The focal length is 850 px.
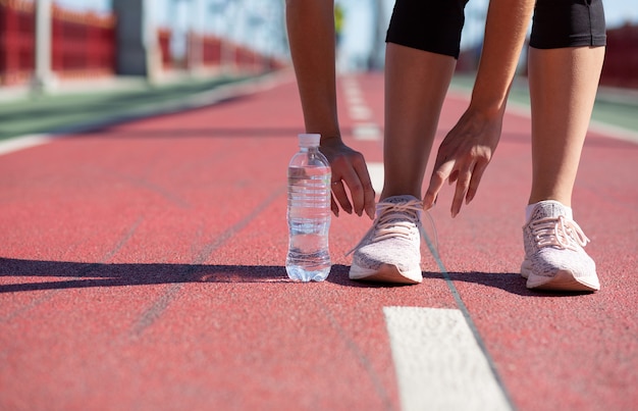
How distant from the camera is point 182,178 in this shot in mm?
5504

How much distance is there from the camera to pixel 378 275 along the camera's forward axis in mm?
2744

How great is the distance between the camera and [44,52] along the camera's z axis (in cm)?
1736

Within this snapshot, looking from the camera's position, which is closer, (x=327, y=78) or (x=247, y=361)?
(x=247, y=361)

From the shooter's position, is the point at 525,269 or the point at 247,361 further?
the point at 525,269

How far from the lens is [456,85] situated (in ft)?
103

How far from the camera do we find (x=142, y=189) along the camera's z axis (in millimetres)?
5027

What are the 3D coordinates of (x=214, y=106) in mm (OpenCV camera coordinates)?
(-1742, -1648, 14227)

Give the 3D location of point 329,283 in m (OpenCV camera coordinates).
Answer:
(0.04, 0.25, 2.79)

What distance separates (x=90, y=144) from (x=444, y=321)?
5.80 metres

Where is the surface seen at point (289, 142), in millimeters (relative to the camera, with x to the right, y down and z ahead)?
(-283, -616, 8312)

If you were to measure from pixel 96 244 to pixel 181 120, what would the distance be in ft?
24.3

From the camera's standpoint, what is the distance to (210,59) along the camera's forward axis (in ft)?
200

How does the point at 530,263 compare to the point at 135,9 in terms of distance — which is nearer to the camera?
the point at 530,263

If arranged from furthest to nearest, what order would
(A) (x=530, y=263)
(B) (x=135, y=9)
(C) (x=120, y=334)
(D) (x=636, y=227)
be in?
(B) (x=135, y=9), (D) (x=636, y=227), (A) (x=530, y=263), (C) (x=120, y=334)

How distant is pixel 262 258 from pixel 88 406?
152 centimetres

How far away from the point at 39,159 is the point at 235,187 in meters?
1.98

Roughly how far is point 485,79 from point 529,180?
10.4 feet

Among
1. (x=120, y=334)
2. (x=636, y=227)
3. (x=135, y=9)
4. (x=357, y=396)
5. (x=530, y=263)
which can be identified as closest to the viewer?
(x=357, y=396)

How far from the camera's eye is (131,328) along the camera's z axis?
7.29ft

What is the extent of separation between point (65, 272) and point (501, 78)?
1595 millimetres

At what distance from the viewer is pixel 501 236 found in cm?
382

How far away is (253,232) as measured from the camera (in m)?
3.76
